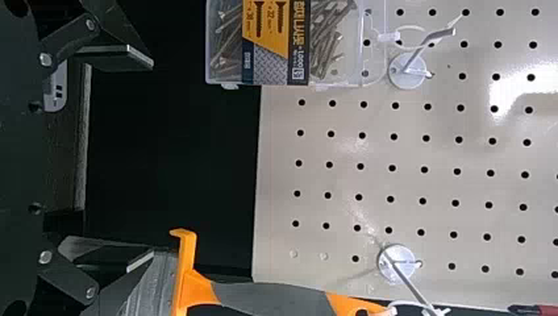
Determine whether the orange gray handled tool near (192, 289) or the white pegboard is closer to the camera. the orange gray handled tool
